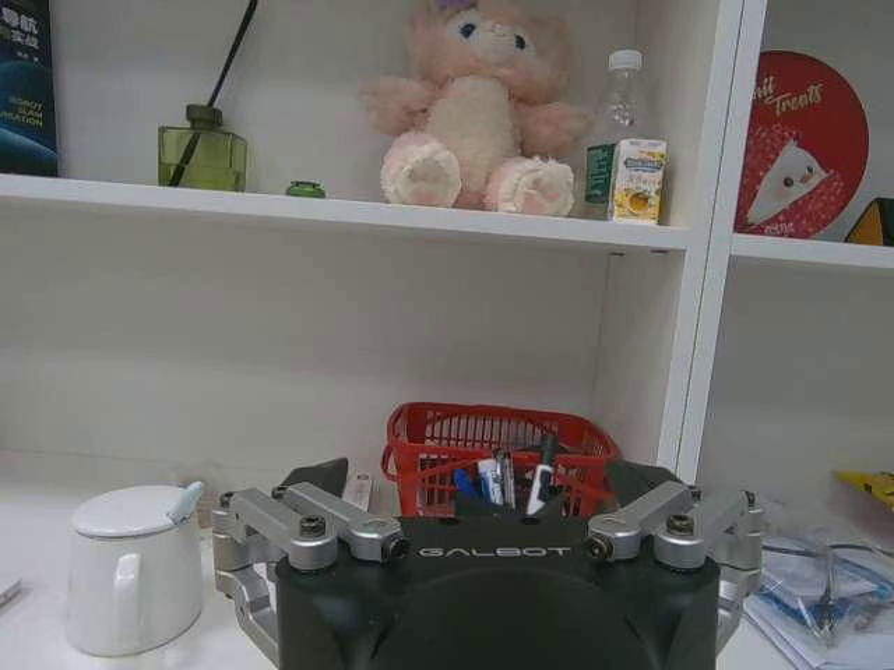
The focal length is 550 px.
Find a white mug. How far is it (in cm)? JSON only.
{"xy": [134, 578], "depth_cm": 36.6}
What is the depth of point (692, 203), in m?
0.465
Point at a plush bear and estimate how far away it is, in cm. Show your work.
Location: (482, 129)
Opposite edges: (363, 94), (585, 112)
Size in the image = √((585 - 363)² + (112 - 94)²) = 223 px
Physical size ≈ 23.6 cm
Depth = focal length × physical size / size in the image = 550 × 23.6 / 223 = 58.2 cm
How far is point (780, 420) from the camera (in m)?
0.734
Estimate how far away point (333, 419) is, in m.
0.735
